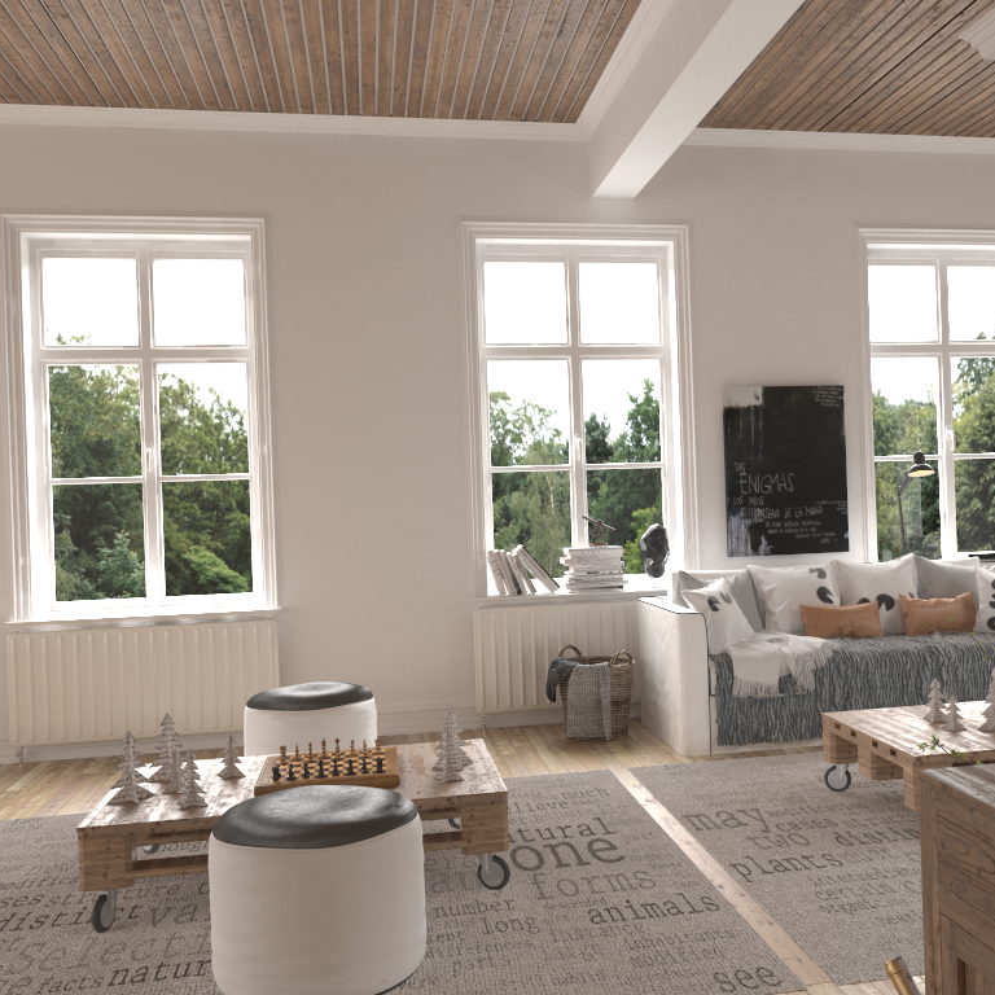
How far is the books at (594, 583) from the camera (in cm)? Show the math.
Edges: (564, 584), (624, 583)
True size ≈ 31.3 cm
Size in the image = √((624 - 564)² + (584 - 583)²) = 60 px
Focal length ≈ 1150 px
Depth = focal length × true size / size in the image = 1150 × 31.3 / 60 = 599.9 cm
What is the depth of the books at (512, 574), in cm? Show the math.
Edges: (506, 552), (518, 594)
True size ≈ 23.2 cm
Size in the image = √((518 - 506)² + (594 - 552)²) = 44 px
Depth = focal length × true size / size in the image = 1150 × 23.2 / 44 = 606.4 cm
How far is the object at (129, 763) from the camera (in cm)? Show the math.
Edges: (130, 731), (113, 804)
True size ≈ 22.3 cm
Size in the image = √((130 - 113)² + (804 - 731)²) = 75 px
Depth = focal length × true size / size in the image = 1150 × 22.3 / 75 = 341.9 cm
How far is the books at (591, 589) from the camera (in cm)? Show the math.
Edges: (567, 590), (623, 588)
True size ≈ 29.7 cm
Size in the image = √((623 - 567)² + (590 - 588)²) = 56 px
Depth = focal length × true size / size in the image = 1150 × 29.7 / 56 = 609.9 cm
